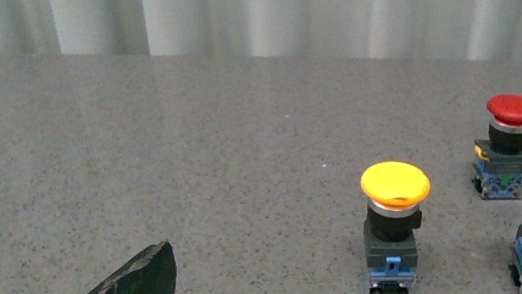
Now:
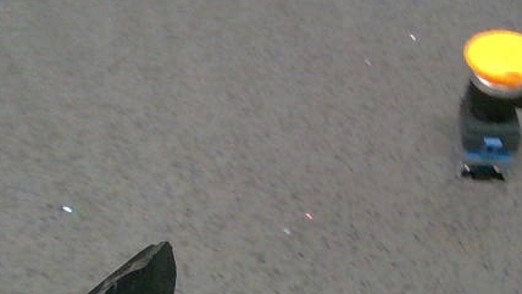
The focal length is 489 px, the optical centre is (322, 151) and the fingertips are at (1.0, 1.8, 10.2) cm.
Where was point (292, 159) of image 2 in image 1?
[208, 287]
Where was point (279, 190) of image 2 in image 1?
out of view
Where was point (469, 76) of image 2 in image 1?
[368, 201]
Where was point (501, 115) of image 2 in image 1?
[399, 235]
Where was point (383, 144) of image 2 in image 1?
[297, 268]
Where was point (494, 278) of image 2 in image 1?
out of view
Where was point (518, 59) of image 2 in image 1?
[405, 184]
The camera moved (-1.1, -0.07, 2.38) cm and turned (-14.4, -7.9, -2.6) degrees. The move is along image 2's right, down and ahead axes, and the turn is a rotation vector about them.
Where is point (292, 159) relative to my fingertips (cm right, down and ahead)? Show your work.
Same point in image 1: (208, 287)
Lens distortion: small
With the camera's turn undone = (208, 287) rotated by (14.4, 7.9, 2.6) degrees = (277, 156)
Disparity in x = 277 − 292 = -15 px
Pixels from centre = 277 − 322 = -45 px
Depth = (focal length × move right − pixels from centre × move ahead) / disparity = (489 × (-1.1) − (-45) × 2.38) / (-15) = (-537.9 − (-107.1)) / (-15) = -430.8 / (-15) = 28.7 cm
Right of the camera = (x − centre x) × depth / focal length = (292 − 322) × 28.7 / 489 = -1.8 cm
Down from the camera = (y − centre y) × depth / focal length = (159 − 151) × 28.7 / 489 = 0.5 cm
From the fingertips = (right, down, depth) − fingertips = (-1.8, 0.5, 28.7) − (1.0, 1.8, 10.2) = (-2.8, -1.3, 18.5) cm
If I closed now, would that point be between the fingertips? no
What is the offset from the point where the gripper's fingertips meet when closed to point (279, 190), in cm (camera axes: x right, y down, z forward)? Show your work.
Same point in image 1: out of view, so can't triangulate
Depth by eye ≈ 27.3 cm
Right of the camera = (x − centre x) × depth / focal length = (279 − 322) × 27.3 / 489 = -2.4 cm
Down from the camera = (y − centre y) × depth / focal length = (190 − 151) × 27.3 / 489 = 2.2 cm
From the fingertips = (right, down, depth) − fingertips = (-2.4, 2.2, 27.3) − (1.0, 1.8, 10.2) = (-3.4, 0.4, 17.1) cm
If I closed now, would that point be between the fingertips? no
